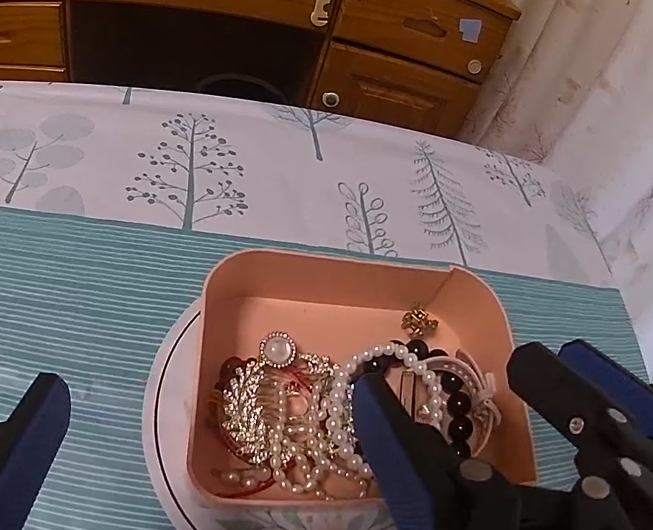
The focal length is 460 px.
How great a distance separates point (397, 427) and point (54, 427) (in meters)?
0.081

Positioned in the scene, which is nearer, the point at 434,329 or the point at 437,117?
the point at 434,329

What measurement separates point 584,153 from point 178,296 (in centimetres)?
62.8

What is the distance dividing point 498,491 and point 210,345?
0.171m

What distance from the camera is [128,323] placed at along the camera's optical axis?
234 mm

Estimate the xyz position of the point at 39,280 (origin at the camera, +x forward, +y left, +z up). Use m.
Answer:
(0.228, 0.167, -0.010)

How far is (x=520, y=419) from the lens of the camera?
22.6 cm

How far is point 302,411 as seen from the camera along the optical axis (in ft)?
0.756

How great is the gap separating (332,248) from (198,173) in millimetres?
110

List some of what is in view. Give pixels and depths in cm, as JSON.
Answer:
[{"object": "round white pearl pin", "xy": [278, 350], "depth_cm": 23.5}, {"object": "white plate", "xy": [178, 519], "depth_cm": 18.5}, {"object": "pink box", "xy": [341, 268], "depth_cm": 25.4}, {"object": "tree-print cloth", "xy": [194, 157], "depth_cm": 32.5}, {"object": "silver leaf brooch", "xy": [251, 416], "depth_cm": 21.0}]

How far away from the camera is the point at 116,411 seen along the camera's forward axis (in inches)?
8.02

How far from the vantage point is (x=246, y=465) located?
0.673 feet

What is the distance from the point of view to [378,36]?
77.0 centimetres

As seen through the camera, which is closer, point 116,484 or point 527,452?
point 116,484

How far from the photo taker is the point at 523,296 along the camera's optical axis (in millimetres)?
349

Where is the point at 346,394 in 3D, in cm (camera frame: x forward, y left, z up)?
(22.4, -1.2, -6.5)

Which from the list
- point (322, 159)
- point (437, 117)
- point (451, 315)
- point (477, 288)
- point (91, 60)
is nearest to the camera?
point (477, 288)

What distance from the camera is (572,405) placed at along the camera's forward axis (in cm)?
12.6
